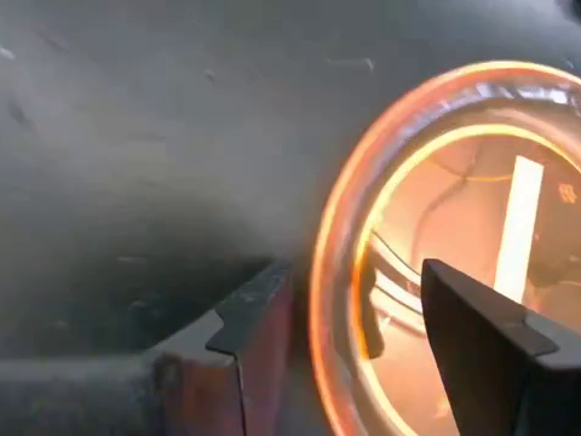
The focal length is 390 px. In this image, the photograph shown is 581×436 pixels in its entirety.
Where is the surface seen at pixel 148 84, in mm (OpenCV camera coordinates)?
(-42, -40, 120)

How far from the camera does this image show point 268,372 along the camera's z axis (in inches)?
3.12

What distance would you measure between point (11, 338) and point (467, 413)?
4.48 inches

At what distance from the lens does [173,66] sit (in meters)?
0.12

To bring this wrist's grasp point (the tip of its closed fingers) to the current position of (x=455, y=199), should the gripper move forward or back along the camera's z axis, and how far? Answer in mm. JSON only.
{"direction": "forward", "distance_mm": 28}

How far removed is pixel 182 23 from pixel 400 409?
0.14 metres

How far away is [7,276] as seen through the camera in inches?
4.26

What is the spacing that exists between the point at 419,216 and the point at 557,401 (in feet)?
0.28

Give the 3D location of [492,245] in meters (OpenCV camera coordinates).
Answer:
(0.073, 0.010, 0.139)

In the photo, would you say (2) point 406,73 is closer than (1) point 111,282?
No

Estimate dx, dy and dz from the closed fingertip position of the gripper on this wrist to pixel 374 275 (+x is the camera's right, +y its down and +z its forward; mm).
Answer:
(9, 0, 19)

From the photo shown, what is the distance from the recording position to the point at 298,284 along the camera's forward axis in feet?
0.40

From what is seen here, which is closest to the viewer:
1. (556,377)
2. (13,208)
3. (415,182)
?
(556,377)

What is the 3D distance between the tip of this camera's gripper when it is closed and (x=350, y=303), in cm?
1.8

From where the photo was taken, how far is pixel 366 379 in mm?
124

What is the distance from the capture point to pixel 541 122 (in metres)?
0.15

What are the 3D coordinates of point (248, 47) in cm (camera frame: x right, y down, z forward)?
(-1.3, -5.5, 12.8)

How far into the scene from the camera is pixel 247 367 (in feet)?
0.21

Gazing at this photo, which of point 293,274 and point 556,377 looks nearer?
point 556,377

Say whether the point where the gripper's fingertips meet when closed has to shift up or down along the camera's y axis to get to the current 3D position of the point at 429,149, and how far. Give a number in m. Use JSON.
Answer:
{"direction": "up", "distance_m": 0.043}

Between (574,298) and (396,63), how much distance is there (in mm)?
114

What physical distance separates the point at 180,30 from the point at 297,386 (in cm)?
11.5

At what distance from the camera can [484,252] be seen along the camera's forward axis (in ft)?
0.45

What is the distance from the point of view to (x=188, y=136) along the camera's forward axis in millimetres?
121

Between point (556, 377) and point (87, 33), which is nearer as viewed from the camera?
point (556, 377)

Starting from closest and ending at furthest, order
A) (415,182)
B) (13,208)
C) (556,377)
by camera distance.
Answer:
(556,377), (13,208), (415,182)

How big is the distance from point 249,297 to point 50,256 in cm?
6.3
